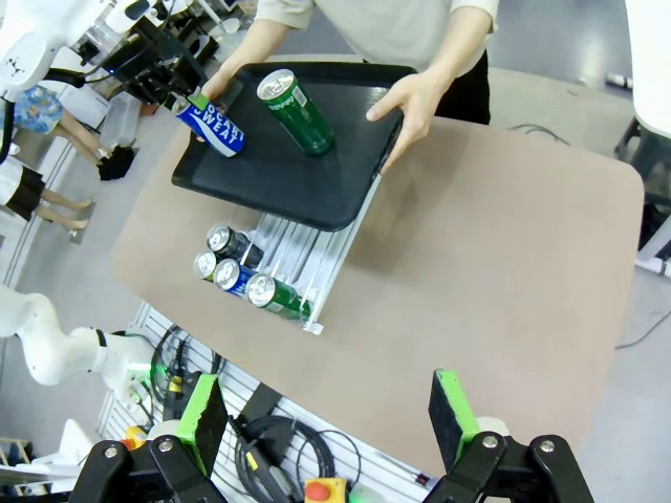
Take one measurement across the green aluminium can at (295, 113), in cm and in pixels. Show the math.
True size ≈ 5.4 cm
Endpoints: (282, 125), (312, 100)
Apparent size = √((312 - 282)² + (125 - 100)²) = 39 px
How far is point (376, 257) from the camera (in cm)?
65.5
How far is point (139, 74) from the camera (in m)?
0.426
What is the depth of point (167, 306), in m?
0.822
